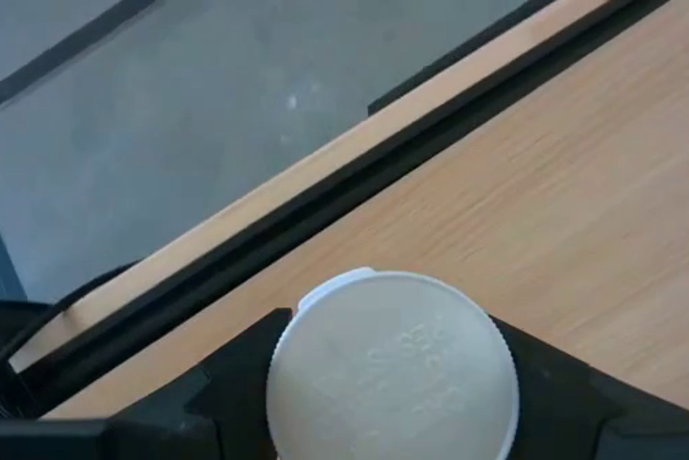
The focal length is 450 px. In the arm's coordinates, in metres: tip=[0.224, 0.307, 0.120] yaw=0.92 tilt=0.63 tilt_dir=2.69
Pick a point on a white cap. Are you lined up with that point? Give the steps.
White cap: pixel (394, 378)
Spot straight below the gripper: (379, 328)
Error right in the picture ~ 0.004 m
Error up in the picture ~ -0.012 m
Picture right, in the arm's axes = (cos(yaw), sin(yaw)) = (cos(0.92), sin(0.92)) = (0.606, 0.796)
Picture up, in the arm's axes = (-sin(yaw), cos(yaw)) = (-0.796, 0.606)
Move = error right * picture right + error up * picture up = 0.004 * (0.606, 0.796) + (-0.012) * (-0.796, 0.606) = (0.012, -0.004) m
Target = tip + move = (0.224, 0.307) + (0.012, -0.004) = (0.236, 0.303) m
Distance to move = sqrt(0.012**2 + (-0.004)**2) = 0.013 m
Lined up (within 0.02 m)? 0.013 < 0.02, so yes
